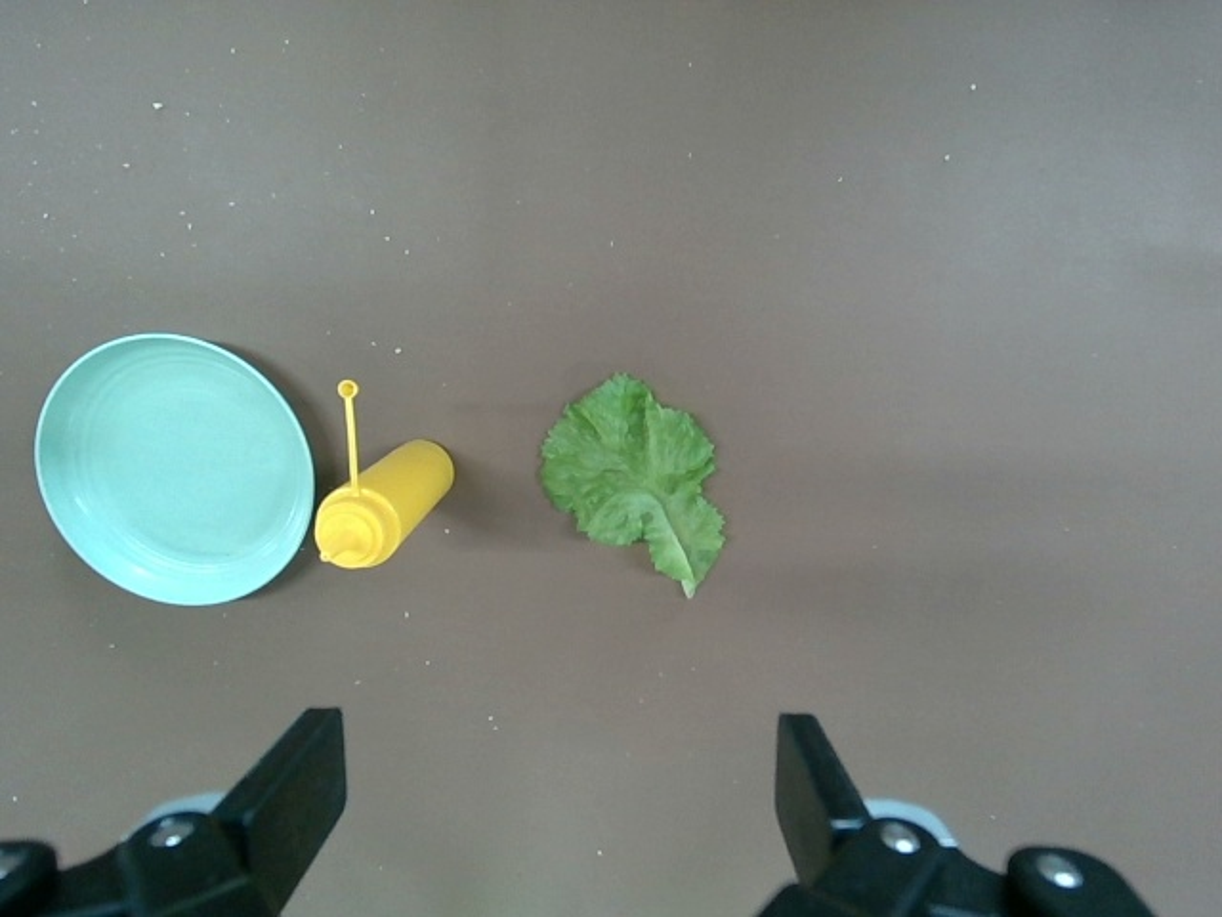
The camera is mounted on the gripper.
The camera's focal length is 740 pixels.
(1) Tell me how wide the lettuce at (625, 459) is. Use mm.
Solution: About 143 mm.
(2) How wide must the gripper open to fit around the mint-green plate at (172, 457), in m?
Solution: About 0.196 m.
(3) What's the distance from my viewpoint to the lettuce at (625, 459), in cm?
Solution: About 53.3 cm.
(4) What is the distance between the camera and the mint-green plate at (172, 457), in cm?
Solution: About 54.0 cm.
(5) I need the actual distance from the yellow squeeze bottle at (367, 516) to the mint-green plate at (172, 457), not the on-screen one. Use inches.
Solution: About 9.5 in.
